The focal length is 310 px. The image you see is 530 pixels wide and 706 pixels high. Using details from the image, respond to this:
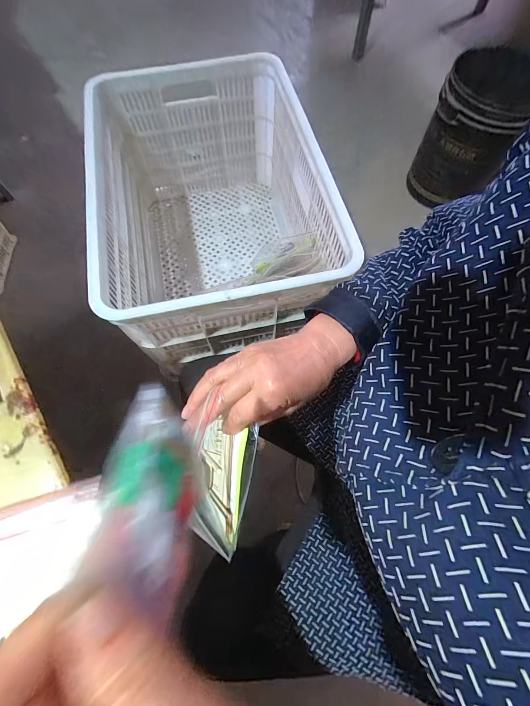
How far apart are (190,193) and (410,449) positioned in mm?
953

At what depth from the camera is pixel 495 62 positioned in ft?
3.382

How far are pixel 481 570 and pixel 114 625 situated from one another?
0.481 ft

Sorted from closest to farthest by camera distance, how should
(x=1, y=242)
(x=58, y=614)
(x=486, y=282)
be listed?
(x=58, y=614) < (x=486, y=282) < (x=1, y=242)

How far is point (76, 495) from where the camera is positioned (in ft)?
0.829

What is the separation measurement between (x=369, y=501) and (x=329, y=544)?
0.860ft

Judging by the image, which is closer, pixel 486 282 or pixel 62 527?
pixel 486 282

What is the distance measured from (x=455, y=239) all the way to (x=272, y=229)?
0.725 metres

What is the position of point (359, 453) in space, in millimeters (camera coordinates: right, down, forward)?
(61, 65, 198)

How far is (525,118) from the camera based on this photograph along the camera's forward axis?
0.989 meters

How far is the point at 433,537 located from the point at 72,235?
1.403 m

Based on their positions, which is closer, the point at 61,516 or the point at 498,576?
the point at 498,576

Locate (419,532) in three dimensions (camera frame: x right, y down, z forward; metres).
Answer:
(0.079, 0.092, 0.158)

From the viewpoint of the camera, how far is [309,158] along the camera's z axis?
58.6 cm

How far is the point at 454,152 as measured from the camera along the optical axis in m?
1.072

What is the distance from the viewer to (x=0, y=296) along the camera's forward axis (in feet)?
3.672

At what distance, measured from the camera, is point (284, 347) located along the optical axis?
11.09 inches

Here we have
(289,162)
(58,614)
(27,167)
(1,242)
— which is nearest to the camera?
(58,614)

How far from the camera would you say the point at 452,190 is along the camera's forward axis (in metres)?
1.206

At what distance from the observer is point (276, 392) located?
25.2 cm

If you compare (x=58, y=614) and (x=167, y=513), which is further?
(x=167, y=513)

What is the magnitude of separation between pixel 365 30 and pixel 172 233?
5.862 ft

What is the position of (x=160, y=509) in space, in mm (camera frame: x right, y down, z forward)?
(-45, 67, 132)
